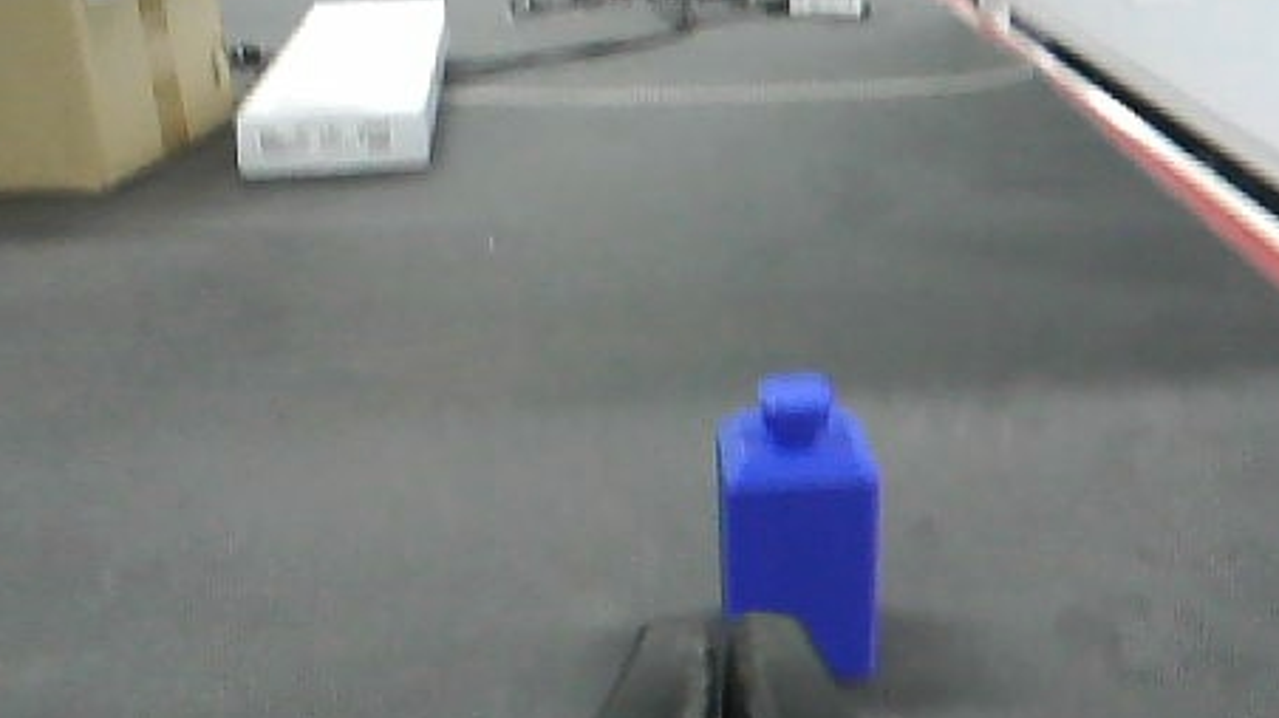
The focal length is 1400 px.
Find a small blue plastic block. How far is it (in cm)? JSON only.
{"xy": [793, 459], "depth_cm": 42.6}
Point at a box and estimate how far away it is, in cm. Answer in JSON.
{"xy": [346, 100], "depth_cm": 111.1}
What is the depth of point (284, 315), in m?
0.787
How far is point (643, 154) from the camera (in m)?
1.131
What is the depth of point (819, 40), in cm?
161.5
